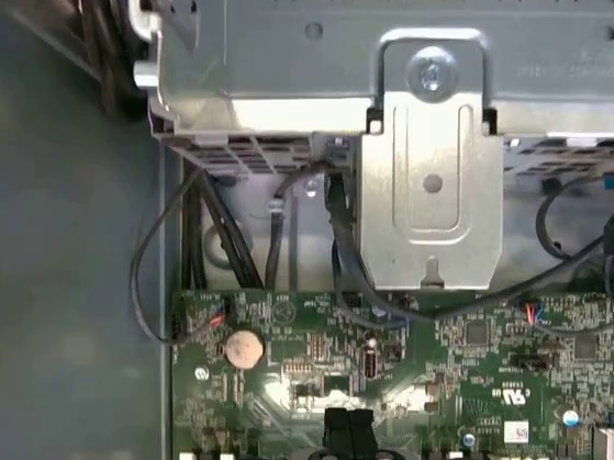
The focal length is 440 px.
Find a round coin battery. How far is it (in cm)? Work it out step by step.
Position in the image: (242, 346)
Edge pixels: (230, 335), (258, 363)
Apparent size = √((258 - 230)² + (363 - 335)²) = 40 px
True size ≈ 2.0 cm
Depth = focal length × true size / apparent size = 440 × 2.0 / 40 = 22.0 cm
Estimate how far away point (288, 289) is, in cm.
24.5
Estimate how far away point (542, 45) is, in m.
0.146
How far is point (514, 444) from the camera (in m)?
0.231
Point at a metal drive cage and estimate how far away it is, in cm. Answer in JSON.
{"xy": [428, 197], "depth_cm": 14.7}
